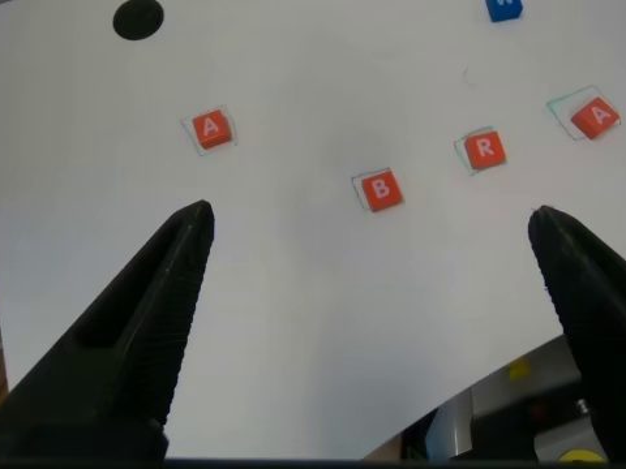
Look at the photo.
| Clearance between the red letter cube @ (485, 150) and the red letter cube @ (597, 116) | 3 in |
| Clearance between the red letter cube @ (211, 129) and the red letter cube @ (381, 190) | 5 in |
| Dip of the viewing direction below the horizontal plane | 74° |
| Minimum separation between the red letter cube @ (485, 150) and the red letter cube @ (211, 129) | 9 in |
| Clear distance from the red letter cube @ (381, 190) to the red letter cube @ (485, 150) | 3 in |
